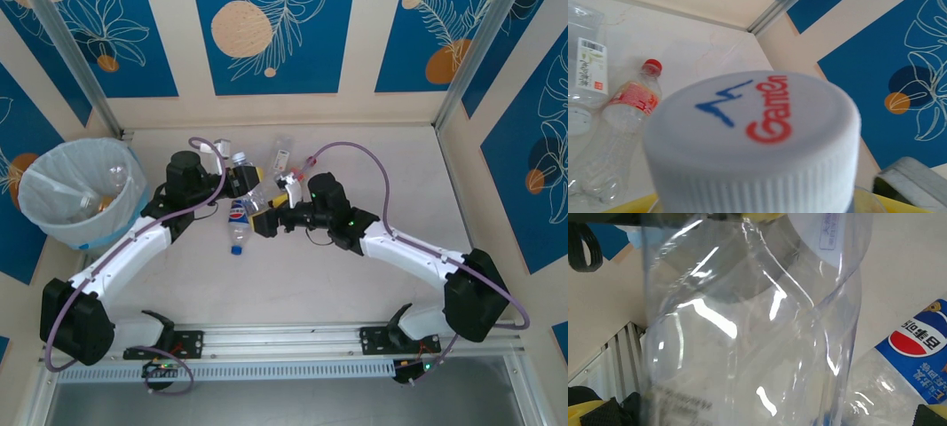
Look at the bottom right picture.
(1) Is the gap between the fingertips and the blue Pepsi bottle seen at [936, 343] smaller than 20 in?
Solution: Yes.
